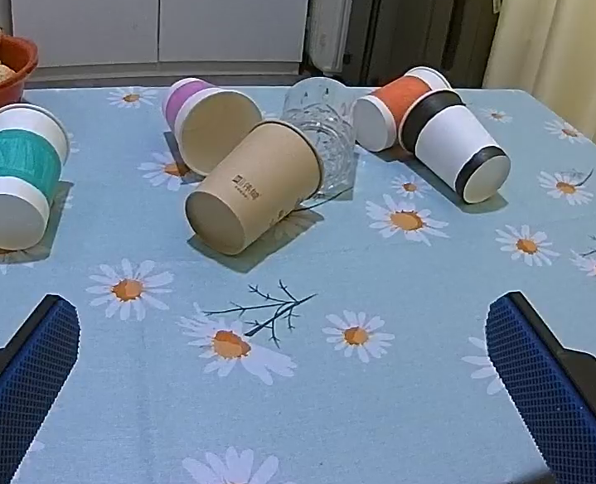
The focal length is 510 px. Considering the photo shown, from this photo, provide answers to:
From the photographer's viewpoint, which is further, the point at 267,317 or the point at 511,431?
the point at 267,317

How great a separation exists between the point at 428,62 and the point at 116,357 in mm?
1238

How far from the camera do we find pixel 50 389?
0.320 ft

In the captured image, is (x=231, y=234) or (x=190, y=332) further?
(x=231, y=234)

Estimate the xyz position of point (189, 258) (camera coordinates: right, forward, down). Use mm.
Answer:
(-74, 346, 12)

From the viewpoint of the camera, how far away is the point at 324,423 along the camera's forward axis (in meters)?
0.257

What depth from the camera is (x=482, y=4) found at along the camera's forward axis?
1209 millimetres

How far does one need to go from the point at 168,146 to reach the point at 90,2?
4.257 feet

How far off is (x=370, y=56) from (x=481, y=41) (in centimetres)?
32.2

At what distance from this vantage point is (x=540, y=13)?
1136 millimetres

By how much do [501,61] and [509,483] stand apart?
1.290 meters

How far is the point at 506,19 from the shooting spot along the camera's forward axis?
1.208m

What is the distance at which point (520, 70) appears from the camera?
4.085ft

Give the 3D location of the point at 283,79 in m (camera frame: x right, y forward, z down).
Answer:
(-0.052, 1.739, -0.568)

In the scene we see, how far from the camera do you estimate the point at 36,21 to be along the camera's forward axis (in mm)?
1405

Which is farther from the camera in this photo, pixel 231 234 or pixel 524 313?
pixel 231 234

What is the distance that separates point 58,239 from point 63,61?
1.465 meters

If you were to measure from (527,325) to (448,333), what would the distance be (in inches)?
8.92

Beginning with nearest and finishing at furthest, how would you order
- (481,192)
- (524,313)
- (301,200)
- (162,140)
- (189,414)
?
(524,313)
(189,414)
(301,200)
(481,192)
(162,140)

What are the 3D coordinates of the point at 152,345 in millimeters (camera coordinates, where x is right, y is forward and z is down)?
(-82, 284, 61)

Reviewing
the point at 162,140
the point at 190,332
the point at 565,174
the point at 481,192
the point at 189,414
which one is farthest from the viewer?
the point at 565,174

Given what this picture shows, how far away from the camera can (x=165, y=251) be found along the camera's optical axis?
1.141ft

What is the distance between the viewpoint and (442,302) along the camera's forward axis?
1.110 feet
